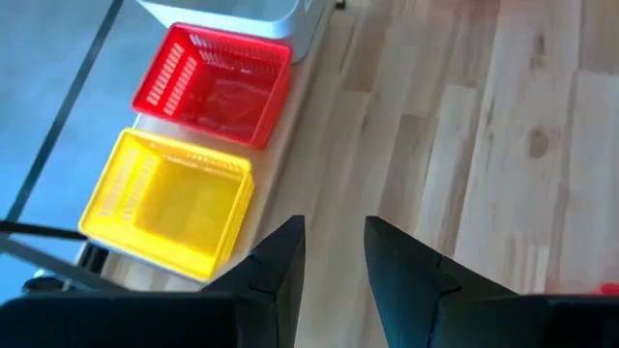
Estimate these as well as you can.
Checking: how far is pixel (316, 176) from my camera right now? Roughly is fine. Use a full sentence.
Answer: Looking through the camera, pixel (316, 176) is about 383 millimetres away.
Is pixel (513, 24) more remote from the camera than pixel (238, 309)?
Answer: Yes.
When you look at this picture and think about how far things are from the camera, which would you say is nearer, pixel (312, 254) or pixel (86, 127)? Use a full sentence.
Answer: Comparing pixel (312, 254) with pixel (86, 127), the nearer to the camera is pixel (312, 254).
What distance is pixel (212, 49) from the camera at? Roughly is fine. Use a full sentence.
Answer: Pixel (212, 49) has a depth from the camera of 371 millimetres.
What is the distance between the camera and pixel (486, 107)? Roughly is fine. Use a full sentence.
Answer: The estimated depth of pixel (486, 107) from the camera is 367 millimetres.
